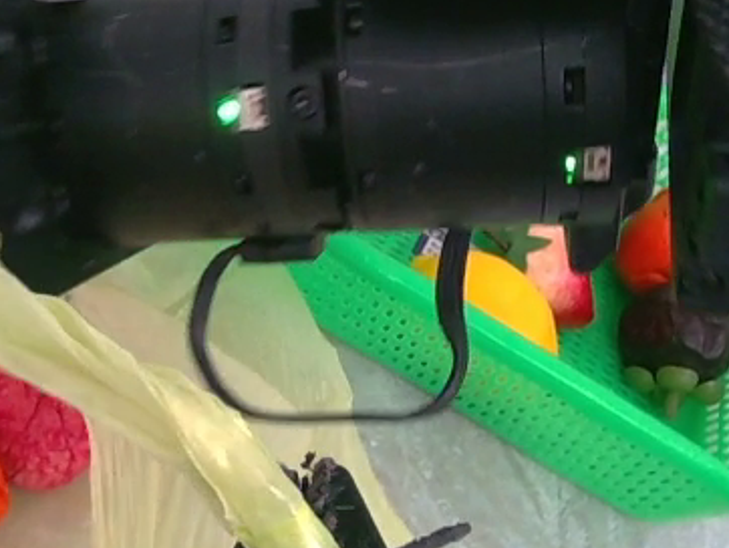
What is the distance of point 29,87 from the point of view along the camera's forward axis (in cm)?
13.7

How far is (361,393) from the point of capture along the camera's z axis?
1.297 feet

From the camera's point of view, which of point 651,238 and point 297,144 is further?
point 651,238

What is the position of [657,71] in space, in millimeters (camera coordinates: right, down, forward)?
(46, -32, 127)

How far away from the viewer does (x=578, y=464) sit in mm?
399

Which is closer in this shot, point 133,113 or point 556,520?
point 133,113

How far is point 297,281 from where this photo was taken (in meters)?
0.366

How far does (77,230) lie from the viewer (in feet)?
0.497

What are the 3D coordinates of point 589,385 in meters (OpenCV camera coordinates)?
(0.089, 0.044, 0.325)

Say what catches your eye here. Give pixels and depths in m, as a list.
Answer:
- bumpy pink fruit (31, 432): 0.270 m

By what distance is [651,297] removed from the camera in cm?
47.7

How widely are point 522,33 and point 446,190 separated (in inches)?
1.10

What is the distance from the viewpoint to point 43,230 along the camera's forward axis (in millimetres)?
142

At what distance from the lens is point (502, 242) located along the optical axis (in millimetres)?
432

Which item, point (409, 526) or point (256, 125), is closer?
point (256, 125)

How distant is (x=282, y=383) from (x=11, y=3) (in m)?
0.230

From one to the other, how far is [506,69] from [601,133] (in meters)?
0.018
